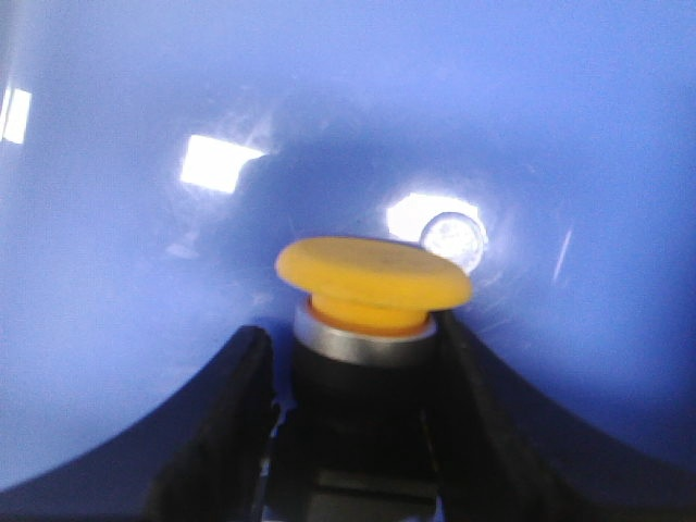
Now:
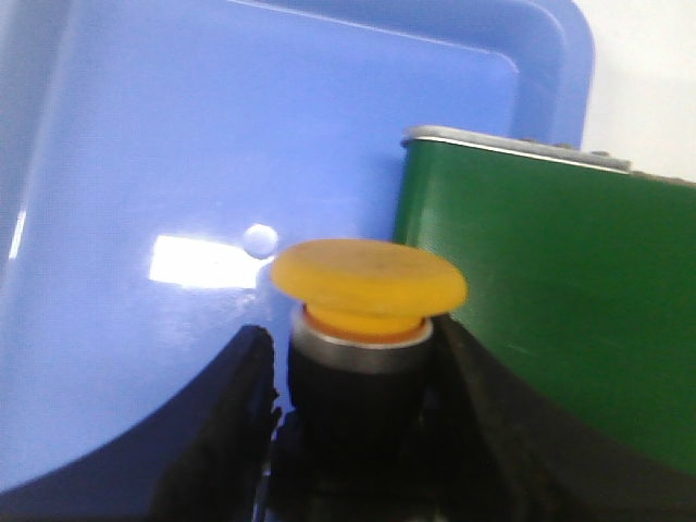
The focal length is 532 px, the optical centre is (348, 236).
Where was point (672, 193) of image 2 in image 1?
out of view
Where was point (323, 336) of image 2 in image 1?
moved
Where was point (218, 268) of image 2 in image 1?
hidden
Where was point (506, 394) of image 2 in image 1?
on the gripper
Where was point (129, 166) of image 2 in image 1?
[204, 61]
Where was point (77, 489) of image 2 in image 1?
on the gripper
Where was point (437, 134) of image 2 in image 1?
out of view
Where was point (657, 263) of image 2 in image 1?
out of view
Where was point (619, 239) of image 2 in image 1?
out of view
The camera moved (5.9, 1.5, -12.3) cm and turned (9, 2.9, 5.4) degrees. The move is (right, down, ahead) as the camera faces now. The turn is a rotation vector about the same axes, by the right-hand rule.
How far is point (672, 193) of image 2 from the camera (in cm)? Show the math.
In image 1: out of view, so can't triangulate
Depth ~ 19.5 cm
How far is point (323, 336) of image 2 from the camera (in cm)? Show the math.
In image 1: it moved, so can't triangulate
Depth ~ 10.1 cm
